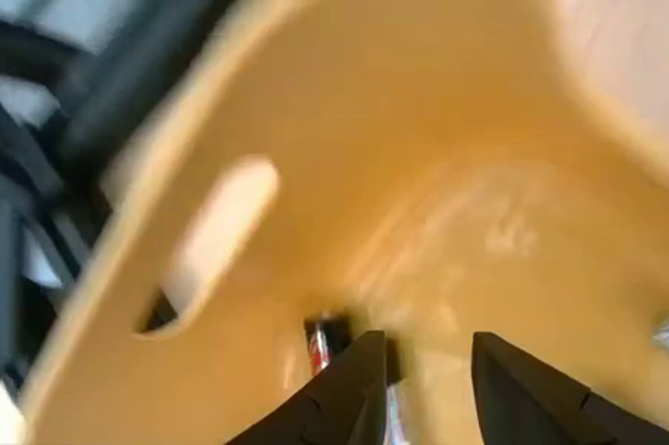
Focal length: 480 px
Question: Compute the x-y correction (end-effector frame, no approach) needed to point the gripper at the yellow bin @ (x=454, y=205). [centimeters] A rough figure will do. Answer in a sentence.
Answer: To center the yellow bin on the tool axis, the gripper moves 1 cm right and 3 cm up.

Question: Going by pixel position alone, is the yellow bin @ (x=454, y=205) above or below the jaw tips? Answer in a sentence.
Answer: In the picture, the yellow bin @ (x=454, y=205) is above the jaw tips.

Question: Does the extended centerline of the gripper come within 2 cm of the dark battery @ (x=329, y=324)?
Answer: No.

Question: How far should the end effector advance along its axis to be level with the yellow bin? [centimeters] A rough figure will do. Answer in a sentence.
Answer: The remaining forward travel before the fingers are even with the yellow bin is 4 cm.

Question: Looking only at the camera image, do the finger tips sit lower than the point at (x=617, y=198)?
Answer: Yes.

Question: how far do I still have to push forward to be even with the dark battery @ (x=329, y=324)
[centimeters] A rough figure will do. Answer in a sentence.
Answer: Depth-wise, along the approach, the dark battery @ (x=329, y=324) lies in front of the fingers by 3 cm.

